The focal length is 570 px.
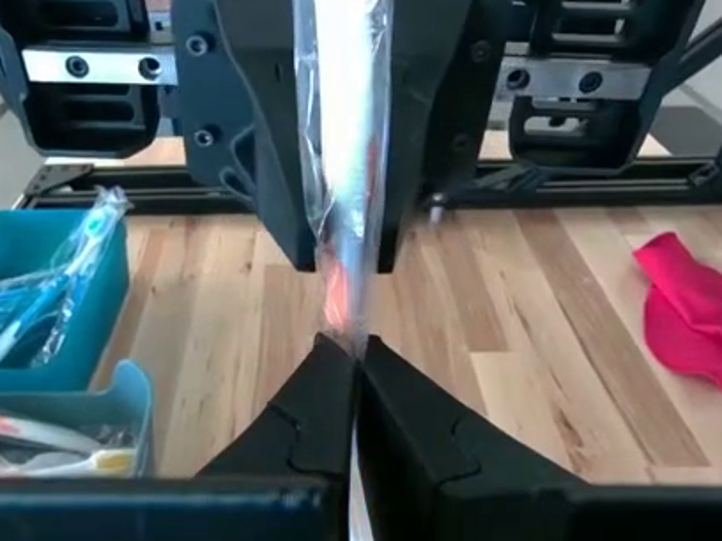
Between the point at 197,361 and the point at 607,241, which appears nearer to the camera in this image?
the point at 197,361

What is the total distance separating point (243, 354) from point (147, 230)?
206 millimetres

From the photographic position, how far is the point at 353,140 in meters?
0.090

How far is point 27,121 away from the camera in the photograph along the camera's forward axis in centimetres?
16.1

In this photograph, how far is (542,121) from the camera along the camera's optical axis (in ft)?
0.620

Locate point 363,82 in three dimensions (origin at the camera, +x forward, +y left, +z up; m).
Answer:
(0.087, 0.000, 0.028)

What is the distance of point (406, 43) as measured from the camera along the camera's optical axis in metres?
0.134

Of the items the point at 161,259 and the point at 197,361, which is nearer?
the point at 197,361

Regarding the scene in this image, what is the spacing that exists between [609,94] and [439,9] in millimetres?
62

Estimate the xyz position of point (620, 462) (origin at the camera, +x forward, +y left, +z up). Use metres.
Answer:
(0.387, -0.165, -0.124)

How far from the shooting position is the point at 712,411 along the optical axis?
16.70 inches

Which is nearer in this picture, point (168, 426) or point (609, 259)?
point (168, 426)

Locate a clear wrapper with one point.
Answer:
(345, 126)

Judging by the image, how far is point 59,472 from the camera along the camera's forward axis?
12.54 inches

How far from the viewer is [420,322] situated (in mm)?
482

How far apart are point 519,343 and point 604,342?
0.066 meters

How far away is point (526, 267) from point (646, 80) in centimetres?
39.0

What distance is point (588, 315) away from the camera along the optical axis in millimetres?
497
